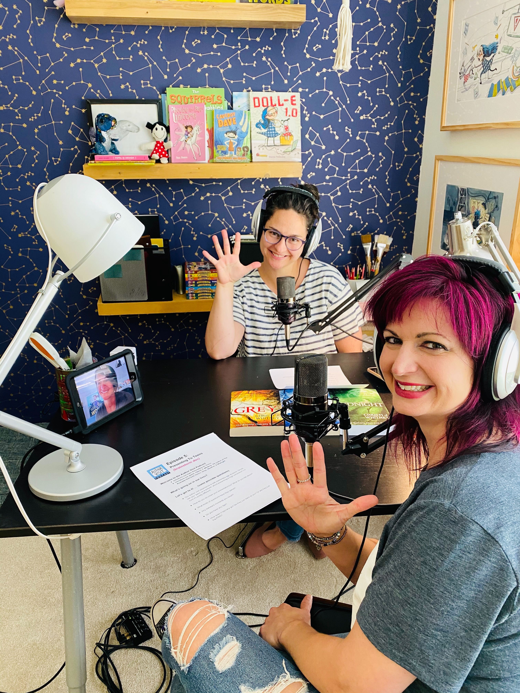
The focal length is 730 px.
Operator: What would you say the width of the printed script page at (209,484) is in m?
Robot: Roughly 0.19 m.
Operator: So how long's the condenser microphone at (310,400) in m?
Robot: Roughly 0.19 m.
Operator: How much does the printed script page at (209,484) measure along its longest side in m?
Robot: Roughly 0.29 m.
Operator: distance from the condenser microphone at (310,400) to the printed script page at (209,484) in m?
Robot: Roughly 0.28 m.
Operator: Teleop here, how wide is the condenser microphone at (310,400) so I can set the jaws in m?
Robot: Roughly 0.06 m.
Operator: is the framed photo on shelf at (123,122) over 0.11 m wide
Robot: Yes.
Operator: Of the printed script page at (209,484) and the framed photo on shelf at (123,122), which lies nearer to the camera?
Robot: The printed script page.
